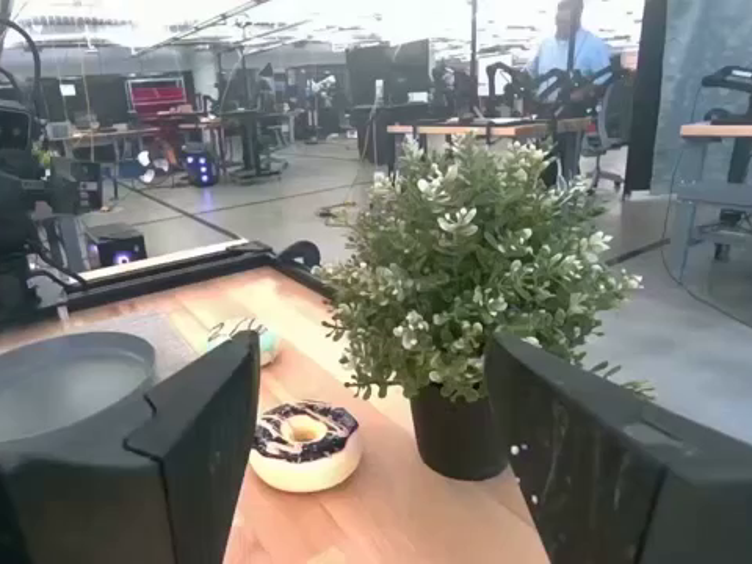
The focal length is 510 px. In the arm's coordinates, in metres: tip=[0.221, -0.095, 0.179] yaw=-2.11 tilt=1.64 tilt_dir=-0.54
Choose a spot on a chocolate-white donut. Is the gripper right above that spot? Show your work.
Chocolate-white donut: pixel (307, 441)
Going straight down, the gripper lands: below the picture
Offset right in the picture ≈ -0.033 m
Offset up in the picture ≈ 0.210 m
Picture right, in the arm's axes = (cos(yaw), sin(yaw)) = (cos(-2.11), sin(-2.11)) = (-0.513, -0.858)
Picture up, in the arm's axes = (-sin(yaw), cos(yaw)) = (0.858, -0.513)
Move = offset right × picture right + offset up × picture up = -0.033 × (-0.513, -0.858) + 0.210 × (0.858, -0.513) = (0.197, -0.079) m
Goal = tip + move = (0.221, -0.095) + (0.197, -0.079) = (0.418, -0.174) m
Distance to move = √(0.197² + (-0.079)²) = 0.212 m
Lined up (within 0.02 m)? 0.212 ≥ 0.02, so no
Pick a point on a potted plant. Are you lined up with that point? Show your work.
Potted plant: pixel (478, 243)
Going straight down, the gripper lands: below the picture
Offset right in the picture ≈ 0.072 m
Offset up in the picture ≈ 0.163 m
Picture right, in the arm's axes = (cos(yaw), sin(yaw)) = (cos(-2.11), sin(-2.11)) = (-0.513, -0.858)
Picture up, in the arm's axes = (-sin(yaw), cos(yaw)) = (0.858, -0.513)
Move = offset right × picture right + offset up × picture up = 0.072 × (-0.513, -0.858) + 0.163 × (0.858, -0.513) = (0.103, -0.145) m
Goal = tip + move = (0.221, -0.095) + (0.103, -0.145) = (0.324, -0.240) m
Distance to move = √(0.103² + (-0.145)²) = 0.178 m
Lined up (within 0.02 m)? 0.178 ≥ 0.02, so no
